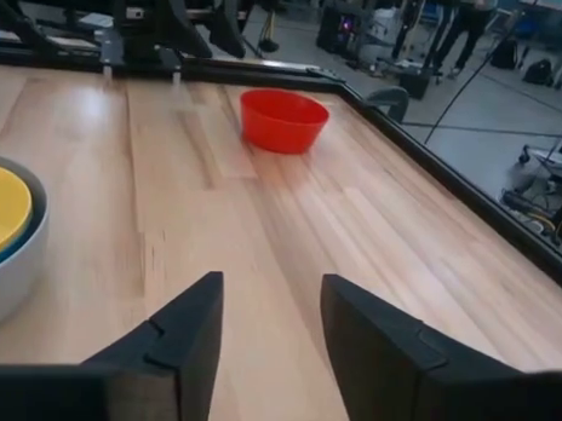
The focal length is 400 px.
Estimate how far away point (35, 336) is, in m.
0.240
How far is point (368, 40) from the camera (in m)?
4.386
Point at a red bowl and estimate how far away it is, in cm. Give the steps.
Pixel: (276, 103)
Endpoints: (241, 121), (326, 121)
Span in pixels = 326 - 241 = 85 px
Actual span ≈ 11.3 cm
Distance from the camera = focal length * actual span / span in pixels = 400 * 11.3 / 85 = 53.2 cm
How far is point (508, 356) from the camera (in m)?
0.296
